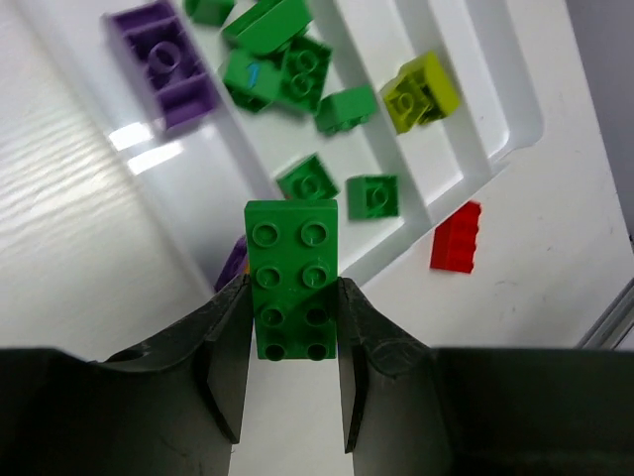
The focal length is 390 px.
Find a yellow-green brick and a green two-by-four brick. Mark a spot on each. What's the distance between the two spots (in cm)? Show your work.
Yellow-green brick: pixel (418, 94), depth: about 29.3 cm
Green two-by-four brick: pixel (292, 243), depth: about 13.7 cm
Offset across the image: about 14.3 cm
Depth offset = 29.3 - 13.7 = 15.6 cm
Distance = sqrt(offset across the image^2 + depth offset^2) = sqrt(14.3^2 + 15.6^2) = 21.2 cm
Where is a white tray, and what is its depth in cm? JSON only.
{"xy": [515, 130], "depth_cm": 37.1}
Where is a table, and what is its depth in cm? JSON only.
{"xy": [80, 198], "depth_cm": 22.0}
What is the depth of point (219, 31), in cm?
24.6
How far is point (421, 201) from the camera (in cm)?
29.2
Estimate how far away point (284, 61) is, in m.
0.242
